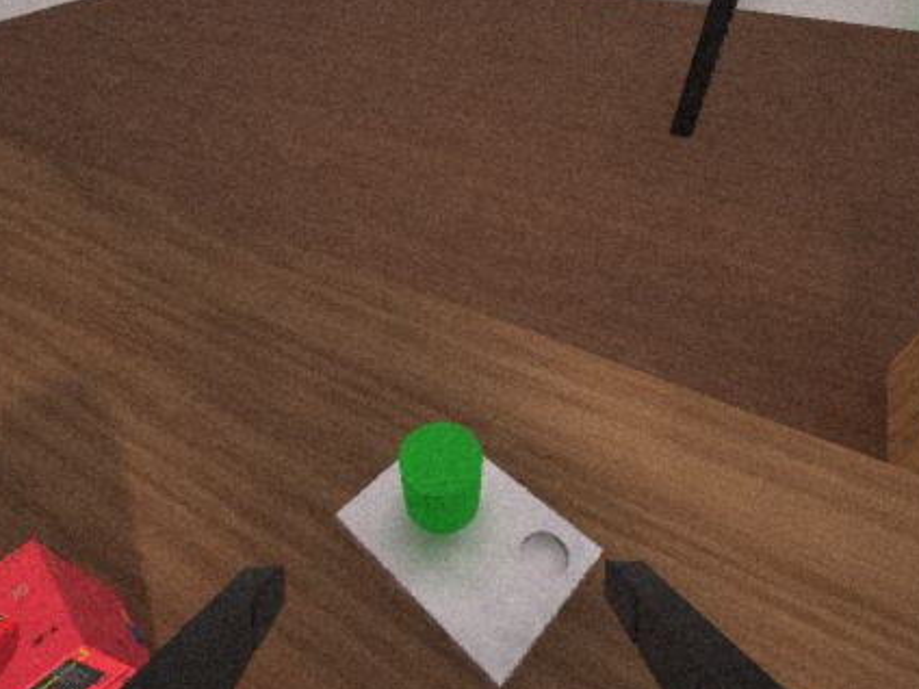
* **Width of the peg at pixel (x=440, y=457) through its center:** 2.8 centimetres
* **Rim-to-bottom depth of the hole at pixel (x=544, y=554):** 0.5 centimetres
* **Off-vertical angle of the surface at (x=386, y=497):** 90 degrees
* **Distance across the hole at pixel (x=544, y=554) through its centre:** 1.6 centimetres
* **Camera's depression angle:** 47 degrees
